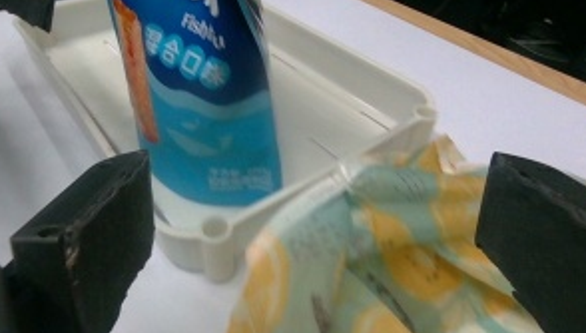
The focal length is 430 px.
What is the range offset of the spot at (282, 160) behind the spot at (242, 130)?
about 8.6 cm
Which object has the greater depth, the spot at (30, 208) or the cloth bag @ (409, 300)?
the spot at (30, 208)
Depth ordering question: the spot at (463, 244) in front of the spot at (585, 126) relative to the camera?
yep
Estimate the camera's range to the spot at (345, 214).
about 14.6 cm
Measure the straight-line distance from the spot at (30, 208) to the cloth bag @ (409, 300).
about 22.4 cm
